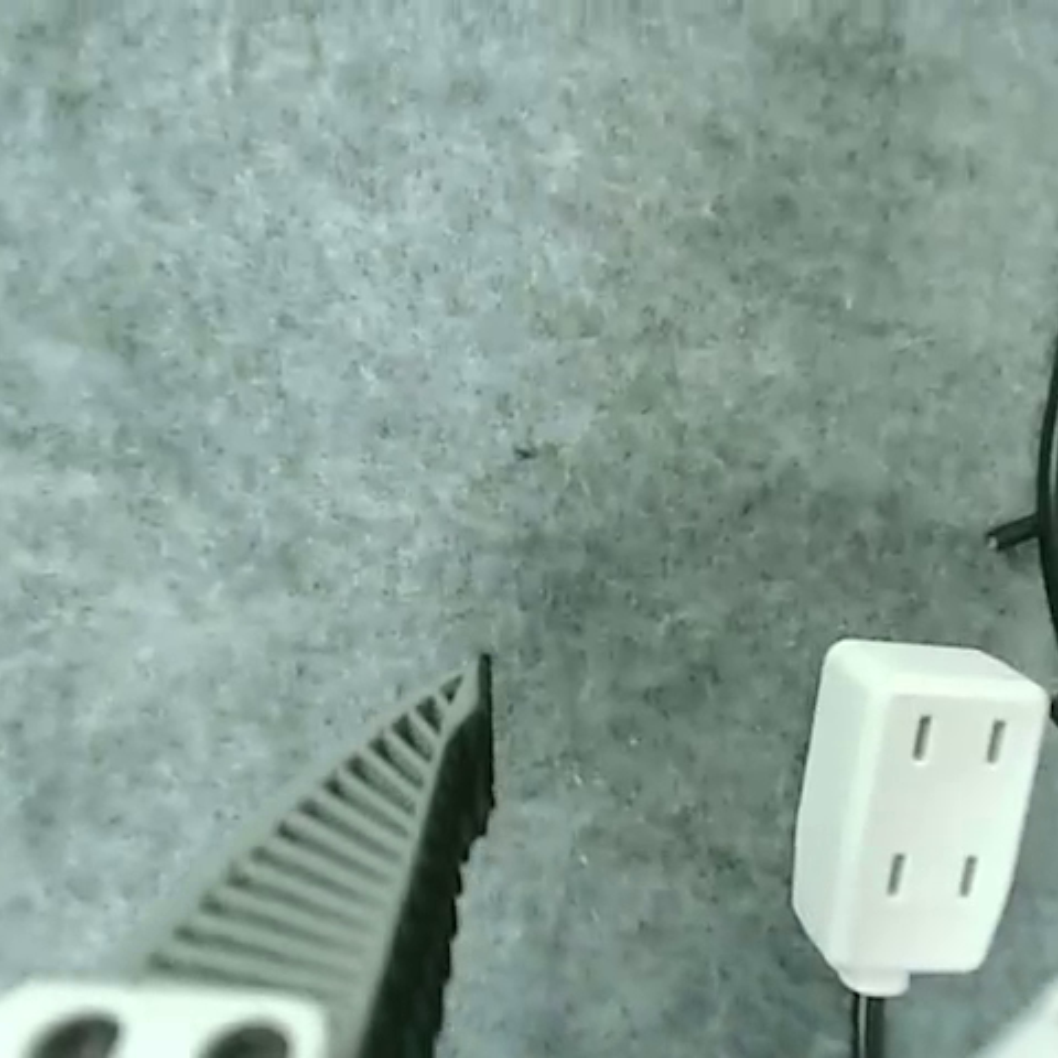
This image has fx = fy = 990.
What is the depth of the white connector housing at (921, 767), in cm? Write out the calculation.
Actual size ≈ 5.7 cm
Opposite edges: (883, 995), (943, 645)
Apparent size = √((943 − 883)² + (995 − 645)²) = 355 px
Depth = focal length × actual size / apparent size = 990 × 5.7 / 355 = 15.9 cm
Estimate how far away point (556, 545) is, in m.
0.160
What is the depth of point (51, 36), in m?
0.149
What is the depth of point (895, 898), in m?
0.149
